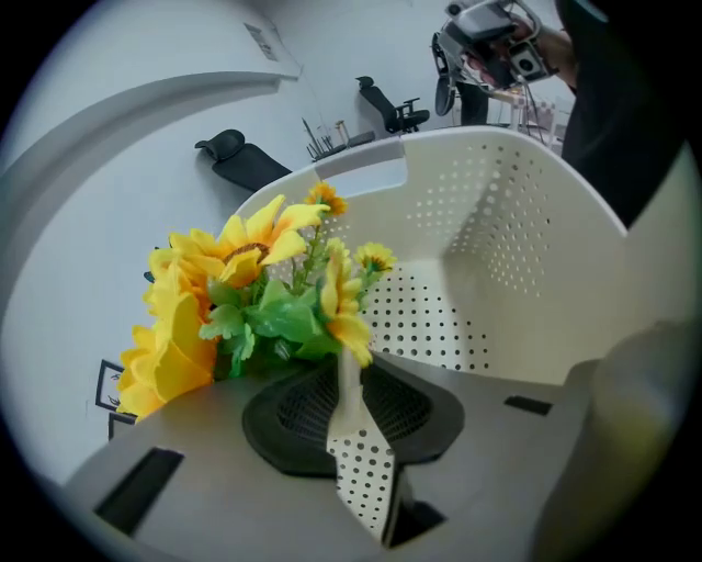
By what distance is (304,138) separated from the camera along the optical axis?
60.57 inches

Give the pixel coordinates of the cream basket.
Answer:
(525, 220)

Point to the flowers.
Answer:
(236,296)

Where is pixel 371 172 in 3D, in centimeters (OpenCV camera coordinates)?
(5.3, -25.1, 36.4)

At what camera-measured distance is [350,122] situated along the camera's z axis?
185.3 centimetres

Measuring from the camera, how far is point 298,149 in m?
1.423

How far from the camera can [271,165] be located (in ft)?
2.646

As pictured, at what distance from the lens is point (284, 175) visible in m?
0.854

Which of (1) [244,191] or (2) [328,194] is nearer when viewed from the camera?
(2) [328,194]

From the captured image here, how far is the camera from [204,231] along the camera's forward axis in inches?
22.05

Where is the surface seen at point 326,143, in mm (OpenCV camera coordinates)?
(-276, -1586, 1656)

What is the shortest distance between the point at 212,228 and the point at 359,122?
2458 millimetres

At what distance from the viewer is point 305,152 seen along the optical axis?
1545 millimetres

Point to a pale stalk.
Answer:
(348, 385)

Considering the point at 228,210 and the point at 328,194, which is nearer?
the point at 328,194

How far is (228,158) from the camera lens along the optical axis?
563mm

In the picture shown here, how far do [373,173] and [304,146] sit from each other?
5.799 feet

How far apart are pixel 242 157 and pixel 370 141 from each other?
138.1 cm

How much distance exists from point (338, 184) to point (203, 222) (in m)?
0.622

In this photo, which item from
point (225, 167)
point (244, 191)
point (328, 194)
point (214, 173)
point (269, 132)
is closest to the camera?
point (328, 194)
